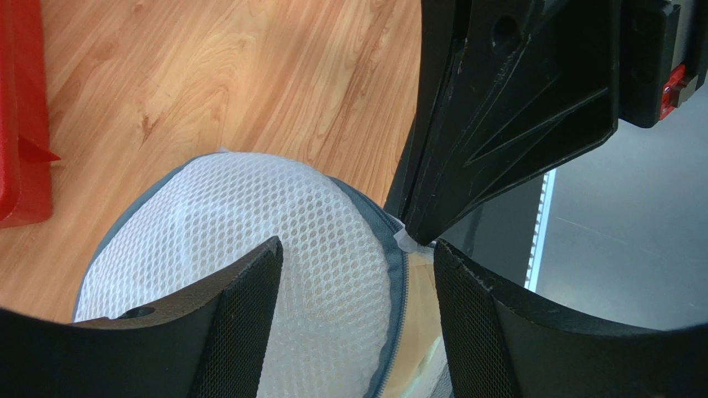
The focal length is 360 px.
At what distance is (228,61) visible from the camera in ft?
1.031

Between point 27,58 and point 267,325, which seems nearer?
point 267,325

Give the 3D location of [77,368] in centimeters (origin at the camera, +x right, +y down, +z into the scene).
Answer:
(-3.6, 2.1, 4.6)

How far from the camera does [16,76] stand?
23.9cm

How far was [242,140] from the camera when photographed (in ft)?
0.983

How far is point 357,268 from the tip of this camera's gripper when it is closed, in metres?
0.009

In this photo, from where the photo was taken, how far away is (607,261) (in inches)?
13.68

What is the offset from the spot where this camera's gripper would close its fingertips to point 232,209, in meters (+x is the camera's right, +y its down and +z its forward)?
(-0.056, -0.016, 0.012)

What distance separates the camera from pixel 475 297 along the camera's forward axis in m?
0.096

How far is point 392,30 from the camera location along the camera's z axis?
1.189 ft

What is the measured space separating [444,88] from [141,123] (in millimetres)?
266

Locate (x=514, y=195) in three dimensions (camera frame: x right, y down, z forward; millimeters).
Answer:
(148, -7, 341)

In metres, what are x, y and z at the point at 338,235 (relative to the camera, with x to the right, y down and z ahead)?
(-0.009, 0.014, 0.155)

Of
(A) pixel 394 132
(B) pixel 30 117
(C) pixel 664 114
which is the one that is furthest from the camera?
(A) pixel 394 132

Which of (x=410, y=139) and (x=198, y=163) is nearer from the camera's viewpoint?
(x=198, y=163)

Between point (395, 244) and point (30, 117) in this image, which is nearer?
point (395, 244)

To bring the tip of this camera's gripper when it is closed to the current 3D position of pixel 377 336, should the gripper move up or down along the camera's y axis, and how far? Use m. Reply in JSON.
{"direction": "down", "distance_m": 0.035}

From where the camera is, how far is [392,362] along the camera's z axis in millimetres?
149

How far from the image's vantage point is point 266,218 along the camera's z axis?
0.521 ft

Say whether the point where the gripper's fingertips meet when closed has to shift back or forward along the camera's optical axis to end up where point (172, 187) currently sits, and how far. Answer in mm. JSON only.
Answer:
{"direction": "forward", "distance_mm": 23}

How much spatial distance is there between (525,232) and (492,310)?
279mm

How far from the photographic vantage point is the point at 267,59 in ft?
1.059

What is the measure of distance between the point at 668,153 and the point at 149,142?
0.529 metres

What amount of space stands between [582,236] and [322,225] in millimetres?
303

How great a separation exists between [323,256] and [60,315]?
215mm

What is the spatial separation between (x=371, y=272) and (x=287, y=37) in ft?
0.880

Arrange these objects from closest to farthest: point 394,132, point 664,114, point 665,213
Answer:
point 664,114 < point 394,132 < point 665,213
